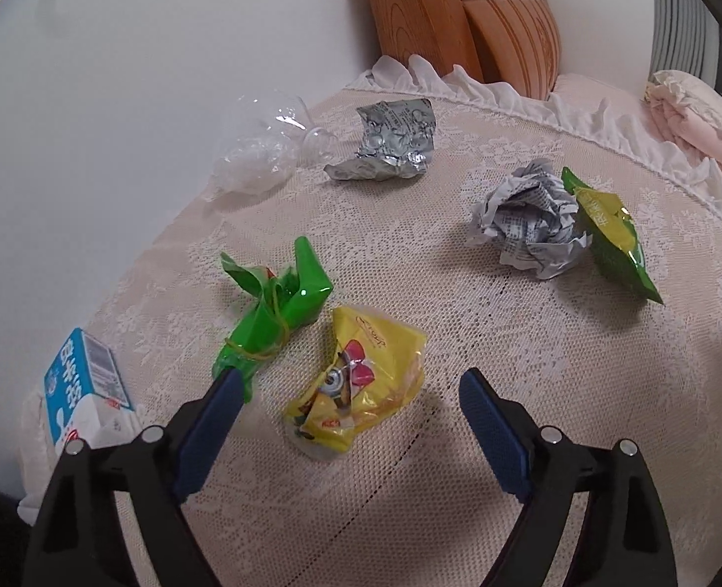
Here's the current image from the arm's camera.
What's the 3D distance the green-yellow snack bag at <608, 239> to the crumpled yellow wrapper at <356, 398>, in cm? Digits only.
14.2
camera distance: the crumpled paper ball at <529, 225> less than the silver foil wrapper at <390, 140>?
yep
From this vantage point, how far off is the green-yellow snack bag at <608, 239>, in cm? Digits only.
11.4
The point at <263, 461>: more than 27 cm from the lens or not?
nope
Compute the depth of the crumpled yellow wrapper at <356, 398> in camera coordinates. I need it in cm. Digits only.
10.9
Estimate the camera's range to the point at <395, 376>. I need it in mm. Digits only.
114
